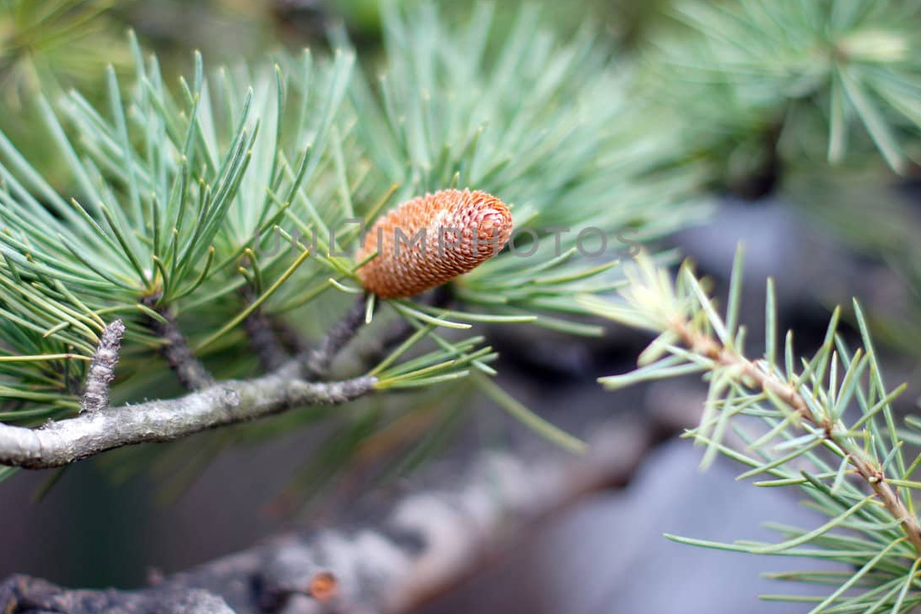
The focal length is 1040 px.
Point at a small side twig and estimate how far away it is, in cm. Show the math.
Location: (102, 368)
Edge pixels: (88, 413), (117, 319)
Span in the image = √((117 − 88)² + (413 − 319)²) = 98 px
True span ≈ 1.8 cm
Distance from the camera = focal length × true span ÷ span in the image = 1040 × 1.8 ÷ 98 = 19.1 cm
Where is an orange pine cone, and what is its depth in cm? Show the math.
Location: (432, 241)
Edge pixels: (360, 273), (508, 208)
Span in the image = √((508 − 360)² + (273 − 208)²) = 162 px
True span ≈ 3.2 cm
Distance from the camera = focal length × true span ÷ span in the image = 1040 × 3.2 ÷ 162 = 20.5 cm
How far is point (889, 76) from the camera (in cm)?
28.0
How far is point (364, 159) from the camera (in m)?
0.262
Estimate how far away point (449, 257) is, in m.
0.202
